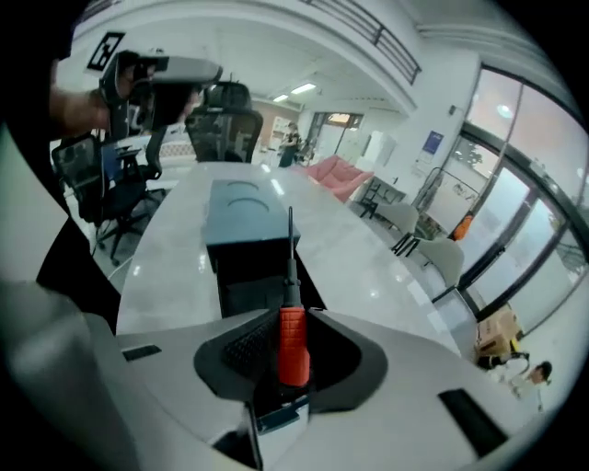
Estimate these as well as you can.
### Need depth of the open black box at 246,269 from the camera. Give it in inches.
9.0 in.

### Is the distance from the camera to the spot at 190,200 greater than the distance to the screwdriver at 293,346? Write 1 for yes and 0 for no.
1

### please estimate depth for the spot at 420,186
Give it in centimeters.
211.2 cm.

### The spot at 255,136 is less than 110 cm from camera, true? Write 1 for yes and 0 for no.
1

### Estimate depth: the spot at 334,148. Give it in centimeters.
434.8 cm.

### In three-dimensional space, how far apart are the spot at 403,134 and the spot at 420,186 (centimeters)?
126.0 cm.

